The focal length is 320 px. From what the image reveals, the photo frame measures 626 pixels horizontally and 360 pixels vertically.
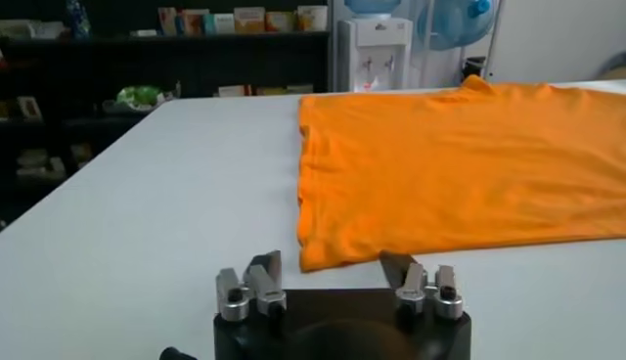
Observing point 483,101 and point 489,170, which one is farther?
point 483,101

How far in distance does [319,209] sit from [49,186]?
2056 mm

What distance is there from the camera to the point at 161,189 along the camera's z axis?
0.330m

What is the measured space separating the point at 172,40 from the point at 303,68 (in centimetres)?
68.5

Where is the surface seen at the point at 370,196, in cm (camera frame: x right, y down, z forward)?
(5.1, 1.2, 30.4)

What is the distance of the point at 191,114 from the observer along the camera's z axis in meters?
0.554

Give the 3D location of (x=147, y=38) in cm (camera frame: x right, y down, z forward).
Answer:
(-80.4, -68.7, 151.8)

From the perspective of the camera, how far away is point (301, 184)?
313 millimetres

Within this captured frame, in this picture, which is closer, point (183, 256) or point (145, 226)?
point (183, 256)

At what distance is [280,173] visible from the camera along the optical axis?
1.158 ft

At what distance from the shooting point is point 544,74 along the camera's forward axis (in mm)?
2019

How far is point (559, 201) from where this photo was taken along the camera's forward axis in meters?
0.286

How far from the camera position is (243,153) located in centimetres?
40.5

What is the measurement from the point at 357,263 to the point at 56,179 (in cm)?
212.1

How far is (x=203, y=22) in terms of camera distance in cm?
162.6

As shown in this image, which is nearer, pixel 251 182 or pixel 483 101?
pixel 251 182

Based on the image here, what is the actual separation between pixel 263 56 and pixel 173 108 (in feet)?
4.287

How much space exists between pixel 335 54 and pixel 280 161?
4.528ft

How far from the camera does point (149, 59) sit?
1732 millimetres

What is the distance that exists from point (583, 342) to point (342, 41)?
1.555 m

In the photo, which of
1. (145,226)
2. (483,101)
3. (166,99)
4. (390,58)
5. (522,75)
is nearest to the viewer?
(145,226)

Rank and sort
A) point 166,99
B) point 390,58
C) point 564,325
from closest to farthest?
point 564,325
point 390,58
point 166,99

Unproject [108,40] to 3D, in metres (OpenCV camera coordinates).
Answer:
(-0.974, -0.667, 1.490)
